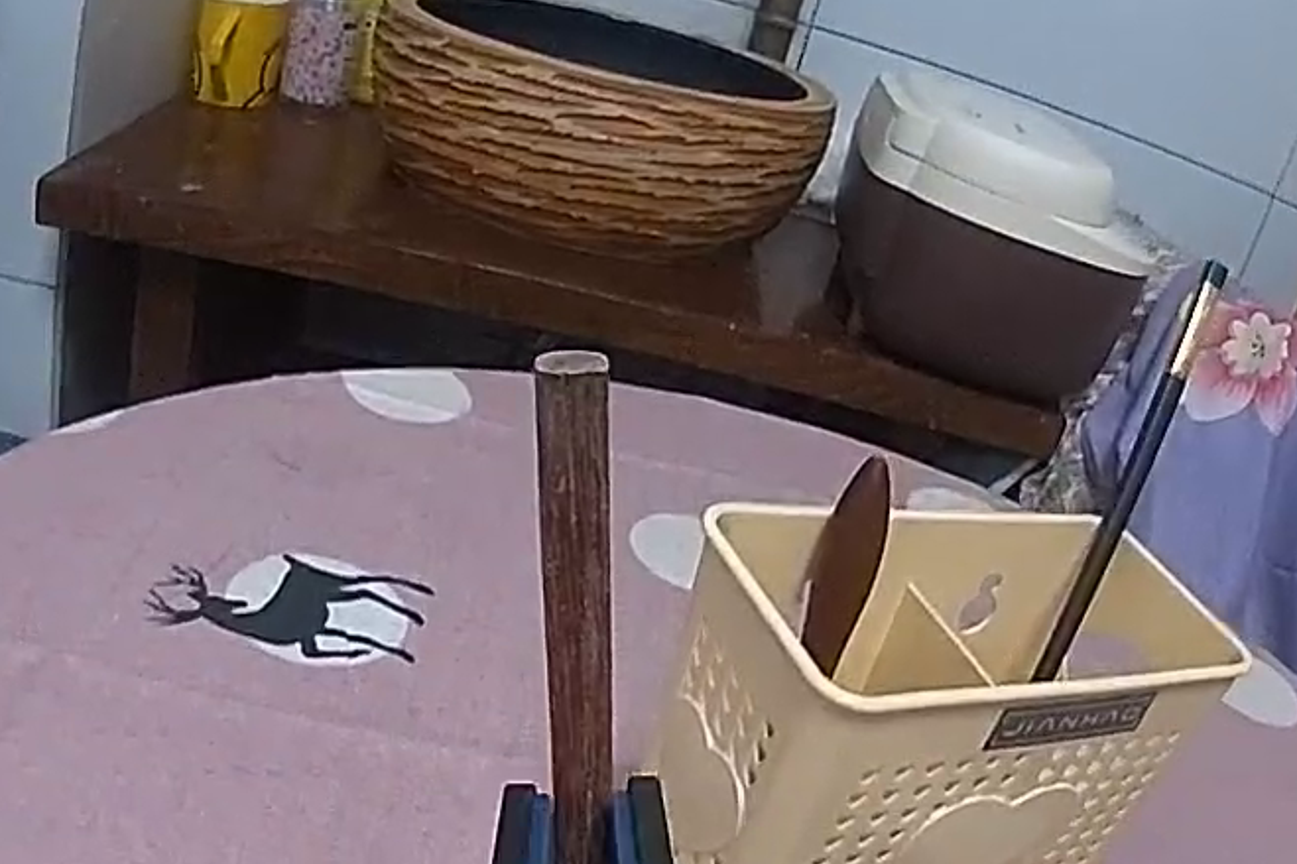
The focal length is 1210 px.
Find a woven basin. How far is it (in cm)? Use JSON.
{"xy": [603, 115], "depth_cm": 80.2}
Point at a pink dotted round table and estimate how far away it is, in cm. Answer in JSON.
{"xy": [109, 764], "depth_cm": 36.2}
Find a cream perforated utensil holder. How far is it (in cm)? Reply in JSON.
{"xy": [945, 786], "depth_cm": 25.7}
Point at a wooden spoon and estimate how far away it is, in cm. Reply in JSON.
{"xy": [855, 546], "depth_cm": 28.4}
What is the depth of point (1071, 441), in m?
0.876
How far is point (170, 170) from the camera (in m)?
0.861
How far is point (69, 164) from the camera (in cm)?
82.7
